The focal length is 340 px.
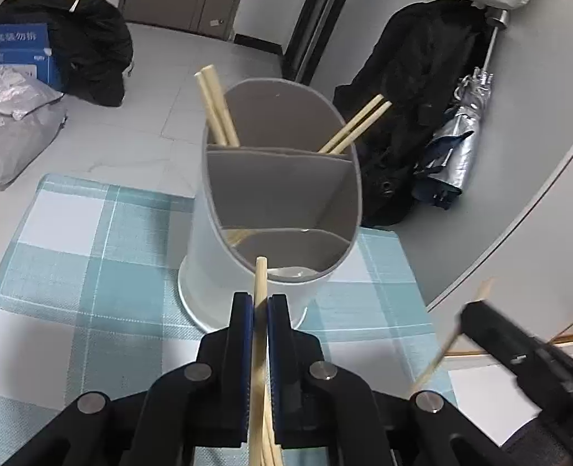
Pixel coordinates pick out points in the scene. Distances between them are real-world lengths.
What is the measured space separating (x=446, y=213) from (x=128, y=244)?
0.471 m

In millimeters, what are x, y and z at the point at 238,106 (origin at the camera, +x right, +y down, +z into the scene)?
(-30, -82, 209)

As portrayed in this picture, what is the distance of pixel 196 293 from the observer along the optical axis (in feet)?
0.806

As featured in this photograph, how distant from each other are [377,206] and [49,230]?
47.1 cm

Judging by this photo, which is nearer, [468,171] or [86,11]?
[468,171]

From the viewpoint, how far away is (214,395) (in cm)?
7.6

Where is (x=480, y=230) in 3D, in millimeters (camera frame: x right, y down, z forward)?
(287, -1, 446)

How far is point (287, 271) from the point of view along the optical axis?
21.3 cm

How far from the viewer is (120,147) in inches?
39.50

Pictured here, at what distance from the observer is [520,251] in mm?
416

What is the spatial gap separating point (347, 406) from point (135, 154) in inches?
43.45

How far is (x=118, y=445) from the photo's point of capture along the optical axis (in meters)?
0.062

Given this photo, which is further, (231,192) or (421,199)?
(421,199)

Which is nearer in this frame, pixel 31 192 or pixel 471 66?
pixel 471 66

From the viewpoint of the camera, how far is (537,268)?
404mm

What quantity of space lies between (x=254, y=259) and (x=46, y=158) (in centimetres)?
99.1

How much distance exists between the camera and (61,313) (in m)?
0.222
